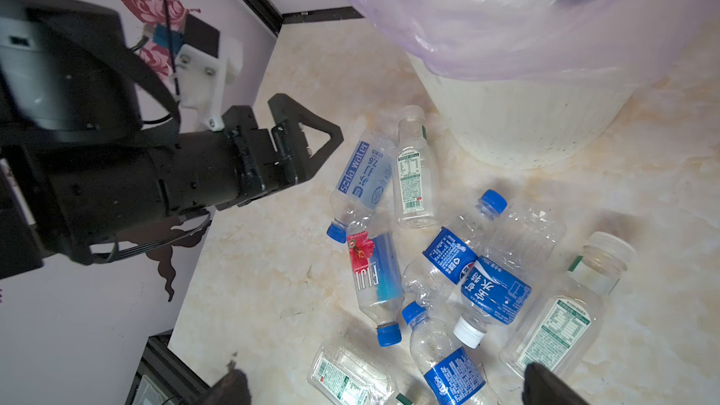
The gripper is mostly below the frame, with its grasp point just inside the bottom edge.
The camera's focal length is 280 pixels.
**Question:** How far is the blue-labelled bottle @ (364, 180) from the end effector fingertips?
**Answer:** ~0.324 m

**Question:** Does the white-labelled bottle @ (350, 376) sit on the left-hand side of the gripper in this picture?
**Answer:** yep

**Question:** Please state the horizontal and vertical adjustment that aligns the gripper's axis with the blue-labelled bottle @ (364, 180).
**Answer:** left by 0.024 m; down by 0.046 m

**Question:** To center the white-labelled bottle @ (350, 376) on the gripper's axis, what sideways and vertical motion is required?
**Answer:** left by 0.039 m; down by 0.229 m

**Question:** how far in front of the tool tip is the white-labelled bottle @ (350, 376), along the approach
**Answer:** ~0.167 m

